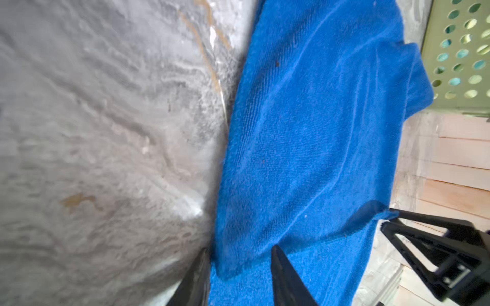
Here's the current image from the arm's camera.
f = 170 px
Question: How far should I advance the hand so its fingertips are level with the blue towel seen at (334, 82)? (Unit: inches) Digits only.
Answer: 2.6

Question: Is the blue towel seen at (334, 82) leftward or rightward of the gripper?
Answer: right

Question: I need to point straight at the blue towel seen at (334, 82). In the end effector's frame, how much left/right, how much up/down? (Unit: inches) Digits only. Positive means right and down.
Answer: (2.7, -3.1)

